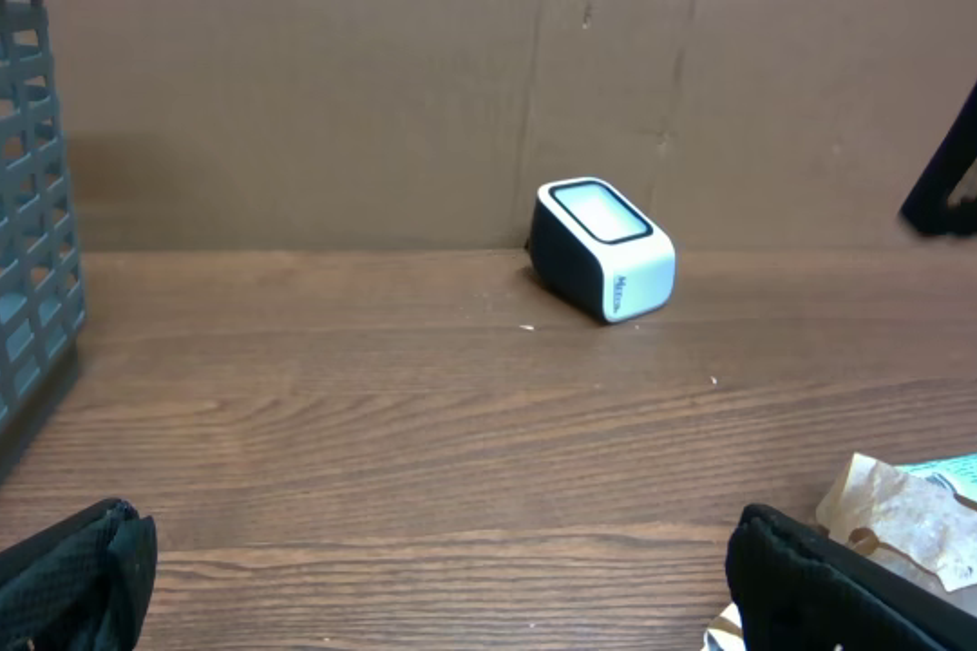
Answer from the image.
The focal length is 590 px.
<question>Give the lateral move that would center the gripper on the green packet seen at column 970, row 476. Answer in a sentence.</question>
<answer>The lateral shift required before the jaws line up with the green packet seen at column 970, row 476 is 0.293 m to the right.</answer>
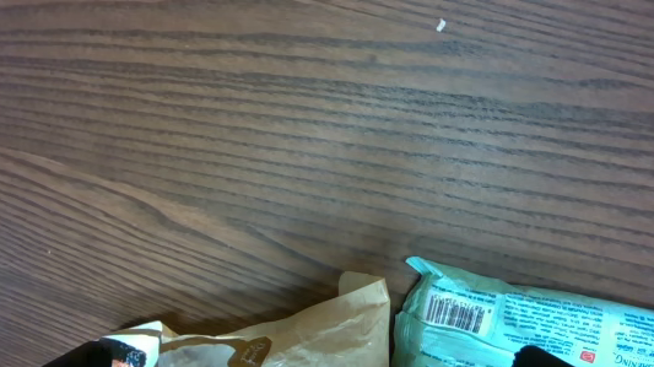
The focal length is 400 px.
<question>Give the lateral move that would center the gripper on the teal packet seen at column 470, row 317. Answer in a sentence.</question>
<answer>The lateral shift required before the jaws line up with the teal packet seen at column 470, row 317 is 0.067 m to the right.</answer>
